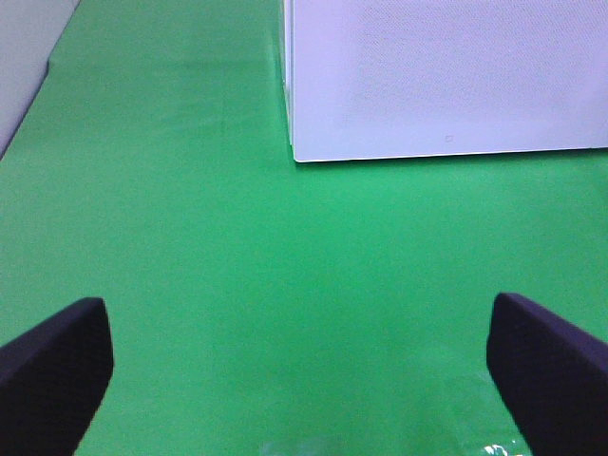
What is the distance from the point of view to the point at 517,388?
10.9cm

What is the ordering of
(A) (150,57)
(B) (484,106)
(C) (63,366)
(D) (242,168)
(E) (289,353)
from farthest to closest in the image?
(A) (150,57)
(D) (242,168)
(B) (484,106)
(E) (289,353)
(C) (63,366)

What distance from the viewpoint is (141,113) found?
650 mm

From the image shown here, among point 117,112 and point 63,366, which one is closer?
point 63,366

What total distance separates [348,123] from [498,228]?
0.636ft

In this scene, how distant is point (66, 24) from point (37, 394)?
35.92 inches

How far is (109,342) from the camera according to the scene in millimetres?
118

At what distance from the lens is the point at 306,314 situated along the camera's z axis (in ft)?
1.401

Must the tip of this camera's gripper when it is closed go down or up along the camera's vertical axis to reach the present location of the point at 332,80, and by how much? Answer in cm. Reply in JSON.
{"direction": "up", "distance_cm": 15.9}

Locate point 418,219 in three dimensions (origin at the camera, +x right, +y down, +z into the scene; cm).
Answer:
(12.5, 1.4, 50.6)

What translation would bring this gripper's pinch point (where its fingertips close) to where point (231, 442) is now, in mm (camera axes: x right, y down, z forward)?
(-53, 143, 232)

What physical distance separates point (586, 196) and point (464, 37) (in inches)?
9.18

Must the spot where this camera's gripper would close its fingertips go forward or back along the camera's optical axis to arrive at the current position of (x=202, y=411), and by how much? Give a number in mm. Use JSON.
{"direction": "forward", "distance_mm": 247}

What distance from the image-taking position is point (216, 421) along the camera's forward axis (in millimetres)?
363

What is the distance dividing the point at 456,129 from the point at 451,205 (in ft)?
0.286

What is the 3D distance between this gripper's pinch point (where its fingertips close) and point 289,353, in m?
0.295

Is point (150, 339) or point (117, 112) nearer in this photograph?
point (150, 339)

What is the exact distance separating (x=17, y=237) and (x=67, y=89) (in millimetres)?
288

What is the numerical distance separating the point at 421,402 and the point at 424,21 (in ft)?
1.089

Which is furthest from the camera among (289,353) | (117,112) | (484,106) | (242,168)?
(117,112)

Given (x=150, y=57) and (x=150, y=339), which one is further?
(x=150, y=57)

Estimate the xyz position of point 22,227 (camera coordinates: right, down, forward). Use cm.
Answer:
(-29.9, 2.2, 50.5)

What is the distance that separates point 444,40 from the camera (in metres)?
0.452

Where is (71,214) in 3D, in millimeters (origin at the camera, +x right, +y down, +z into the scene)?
(-253, 8, 518)

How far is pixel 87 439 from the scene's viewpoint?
1.166ft

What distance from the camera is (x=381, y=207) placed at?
51.9 cm

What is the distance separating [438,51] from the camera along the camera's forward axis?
0.460 meters
